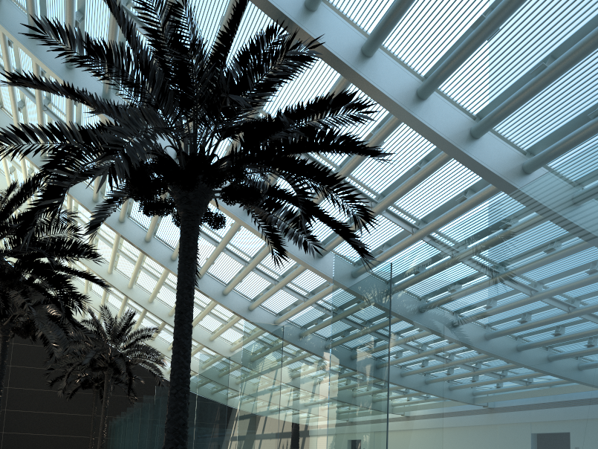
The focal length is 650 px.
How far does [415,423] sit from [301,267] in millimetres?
11646

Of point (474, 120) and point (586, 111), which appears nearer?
point (586, 111)

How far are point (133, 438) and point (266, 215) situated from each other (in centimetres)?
1316

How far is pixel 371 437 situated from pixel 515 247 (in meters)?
1.91

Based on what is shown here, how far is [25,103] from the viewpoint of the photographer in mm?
18808

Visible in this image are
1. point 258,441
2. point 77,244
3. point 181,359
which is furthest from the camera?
point 77,244

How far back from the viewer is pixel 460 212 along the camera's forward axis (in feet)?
37.5

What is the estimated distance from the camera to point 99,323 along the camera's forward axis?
26112 mm

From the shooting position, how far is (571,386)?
10.5 feet

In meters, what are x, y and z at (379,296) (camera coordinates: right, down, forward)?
(0.66, 0.58, 5.27)

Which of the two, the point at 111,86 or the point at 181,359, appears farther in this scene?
the point at 111,86

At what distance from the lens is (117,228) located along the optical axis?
20.0 meters

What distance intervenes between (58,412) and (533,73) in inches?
1295

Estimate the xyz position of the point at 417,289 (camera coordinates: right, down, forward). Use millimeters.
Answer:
(892, 487, 4896)

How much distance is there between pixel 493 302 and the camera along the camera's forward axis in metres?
3.97

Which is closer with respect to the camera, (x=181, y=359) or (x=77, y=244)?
(x=181, y=359)

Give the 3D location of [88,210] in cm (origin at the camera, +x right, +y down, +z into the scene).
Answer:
(-636, -42, 1996)

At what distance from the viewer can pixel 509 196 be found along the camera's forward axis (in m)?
4.06

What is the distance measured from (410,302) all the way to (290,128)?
14.5ft

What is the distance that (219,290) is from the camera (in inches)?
806

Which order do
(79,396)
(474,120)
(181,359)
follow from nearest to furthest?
(181,359) < (474,120) < (79,396)

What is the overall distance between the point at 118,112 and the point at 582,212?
248 inches

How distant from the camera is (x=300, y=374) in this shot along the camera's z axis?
705 centimetres
